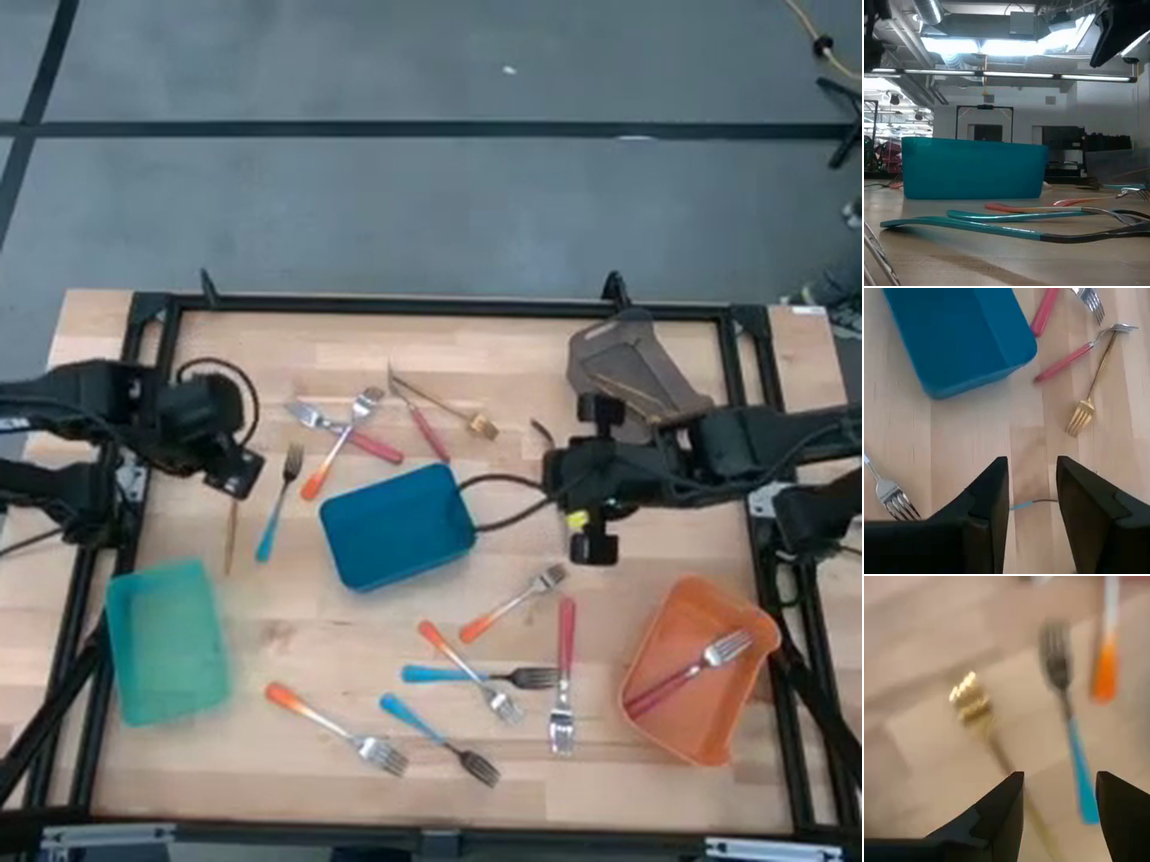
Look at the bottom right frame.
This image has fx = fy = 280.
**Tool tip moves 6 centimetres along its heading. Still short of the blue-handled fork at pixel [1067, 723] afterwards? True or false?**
true

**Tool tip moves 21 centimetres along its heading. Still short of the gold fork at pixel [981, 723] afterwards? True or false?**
false

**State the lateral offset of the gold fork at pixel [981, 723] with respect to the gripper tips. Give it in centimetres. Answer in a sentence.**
The side offset from the fingertips to the gold fork at pixel [981, 723] works out to 5.2 centimetres to the left.

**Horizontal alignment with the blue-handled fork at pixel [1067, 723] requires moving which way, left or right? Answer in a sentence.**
In the photo, the blue-handled fork at pixel [1067, 723] is found to the right of the gripper.

